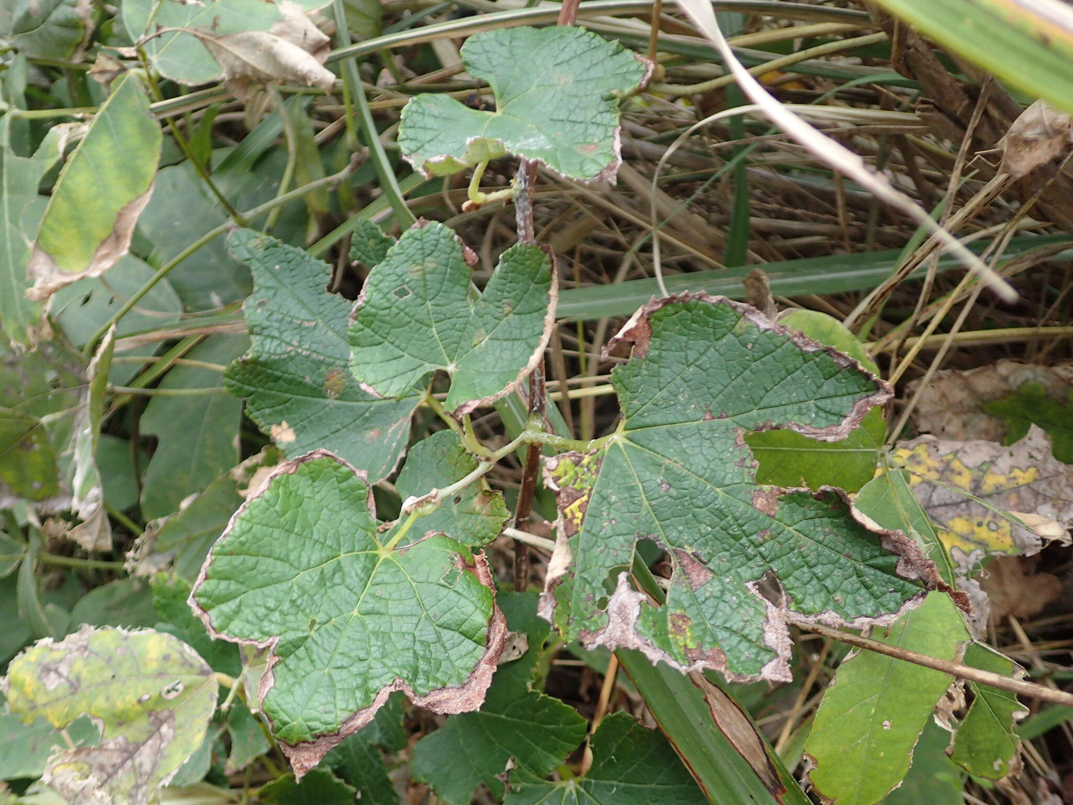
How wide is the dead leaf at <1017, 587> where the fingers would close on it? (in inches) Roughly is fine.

1

